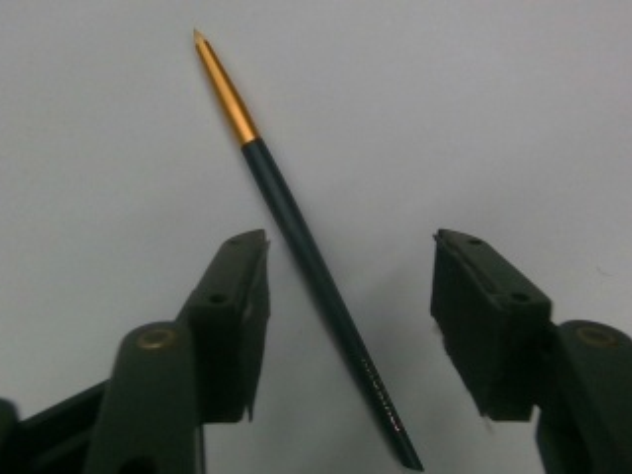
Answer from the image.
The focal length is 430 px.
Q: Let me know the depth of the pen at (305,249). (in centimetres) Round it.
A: 13 centimetres
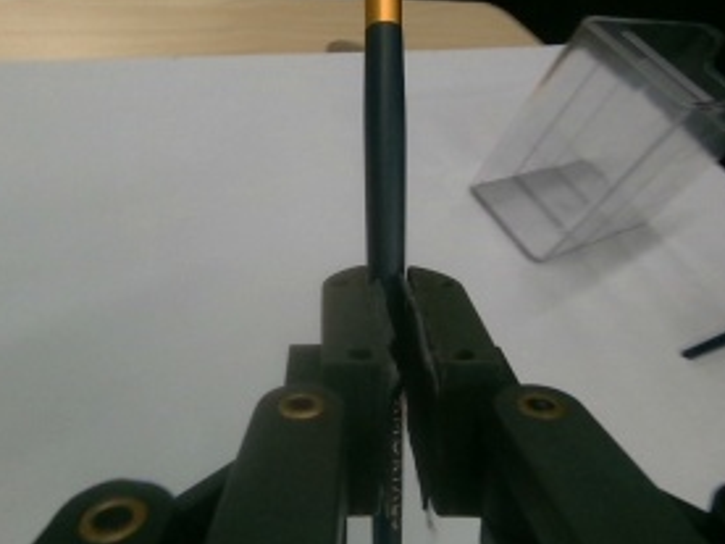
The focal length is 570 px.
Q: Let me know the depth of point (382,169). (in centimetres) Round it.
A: 9 centimetres
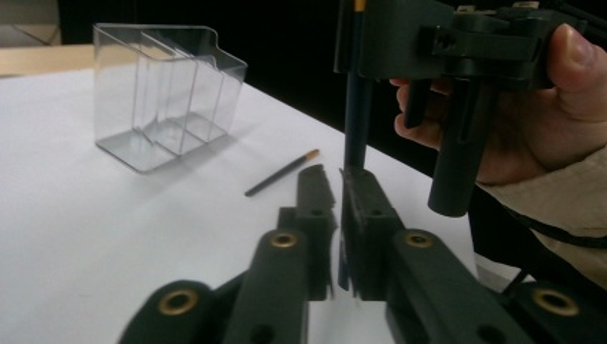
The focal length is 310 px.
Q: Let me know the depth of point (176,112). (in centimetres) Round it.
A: 25 centimetres
